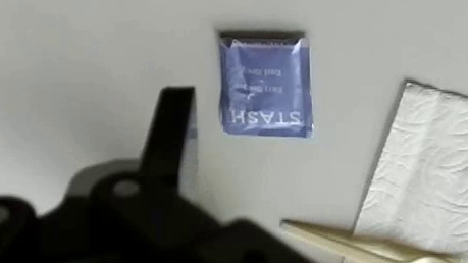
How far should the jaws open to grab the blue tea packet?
6.0 cm, roughly.
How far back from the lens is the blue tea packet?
Maybe 50.0 cm.
